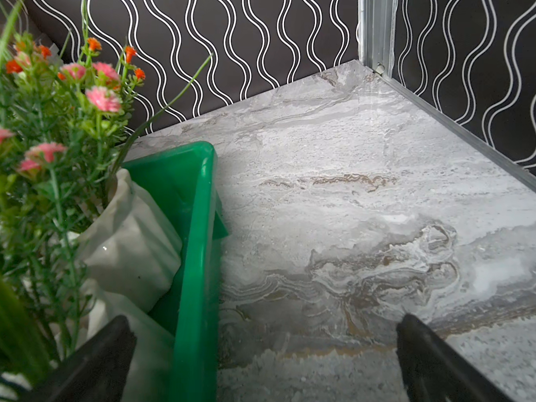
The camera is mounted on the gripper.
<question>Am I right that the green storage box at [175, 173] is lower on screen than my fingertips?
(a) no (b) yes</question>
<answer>a</answer>
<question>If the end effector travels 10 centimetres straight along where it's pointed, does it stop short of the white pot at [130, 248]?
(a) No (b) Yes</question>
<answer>a</answer>
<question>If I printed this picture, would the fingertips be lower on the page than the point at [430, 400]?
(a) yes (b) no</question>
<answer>b</answer>
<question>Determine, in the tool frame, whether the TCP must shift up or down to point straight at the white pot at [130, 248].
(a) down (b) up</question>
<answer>a</answer>
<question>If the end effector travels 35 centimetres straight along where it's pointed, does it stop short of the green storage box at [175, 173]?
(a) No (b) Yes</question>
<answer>a</answer>
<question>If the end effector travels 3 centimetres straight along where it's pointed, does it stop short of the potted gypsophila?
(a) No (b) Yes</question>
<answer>a</answer>
